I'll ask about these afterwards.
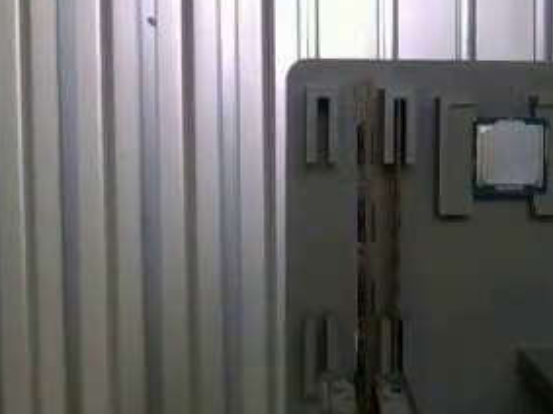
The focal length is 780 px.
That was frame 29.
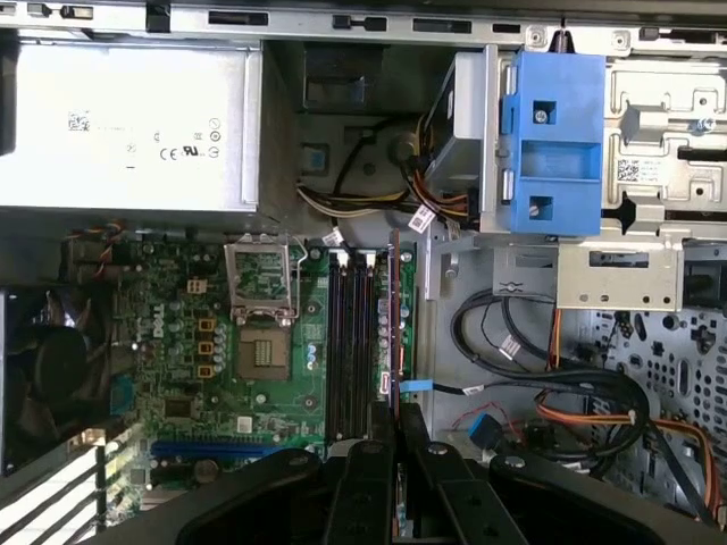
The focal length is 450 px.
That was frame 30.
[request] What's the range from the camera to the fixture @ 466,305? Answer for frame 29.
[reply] 382 millimetres.
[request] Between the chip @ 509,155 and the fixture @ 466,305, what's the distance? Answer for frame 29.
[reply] 78 millimetres.
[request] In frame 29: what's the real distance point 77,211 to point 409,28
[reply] 188 millimetres.
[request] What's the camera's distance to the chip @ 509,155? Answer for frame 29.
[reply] 361 millimetres.
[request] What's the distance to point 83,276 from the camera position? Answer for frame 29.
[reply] 390 millimetres.
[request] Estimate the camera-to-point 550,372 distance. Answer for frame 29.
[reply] 351 millimetres.
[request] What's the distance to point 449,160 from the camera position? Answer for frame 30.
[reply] 253 millimetres.
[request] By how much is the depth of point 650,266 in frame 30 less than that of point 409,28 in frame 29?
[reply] 163 millimetres.
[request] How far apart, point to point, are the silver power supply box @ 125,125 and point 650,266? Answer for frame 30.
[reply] 257 millimetres.
